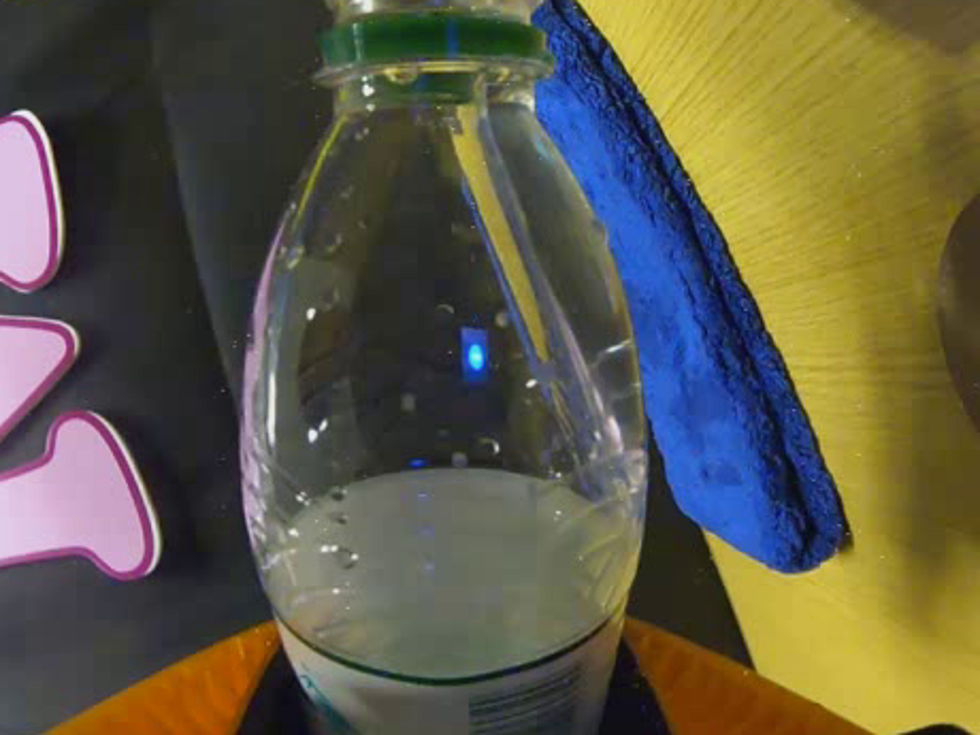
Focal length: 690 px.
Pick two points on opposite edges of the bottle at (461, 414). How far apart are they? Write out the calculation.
True span ≈ 5.5 cm
Edge pixels: (243, 414), (642, 414)
Span in pixels = 642 - 243 = 399 px
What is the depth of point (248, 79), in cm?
47.1
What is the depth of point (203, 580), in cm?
37.6
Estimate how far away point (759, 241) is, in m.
0.226
